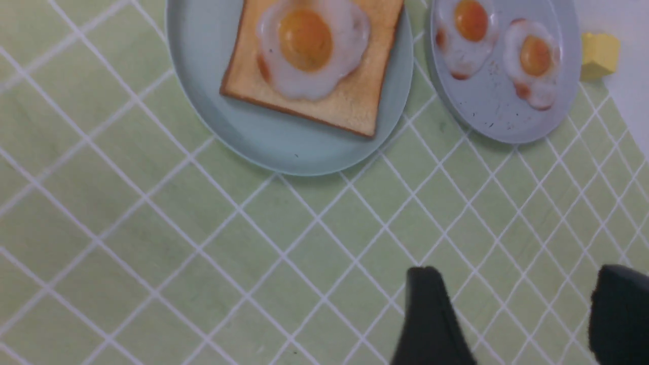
How far are the grey plate at 497,111 and the yellow cube at 599,53 from each other?
Around 5.1 in.
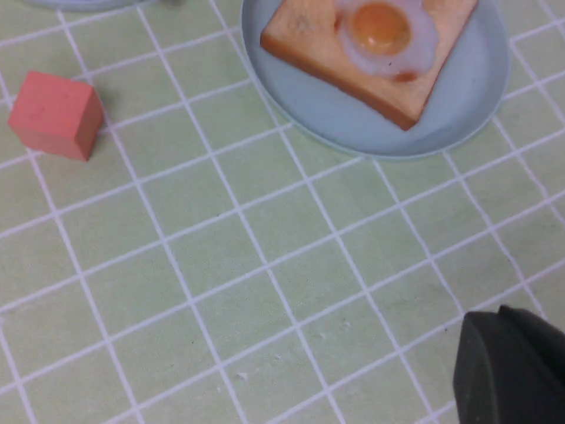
How far are the plate at 334,124 and the spot at pixel 155,78 from each other?
Around 4.9 in.
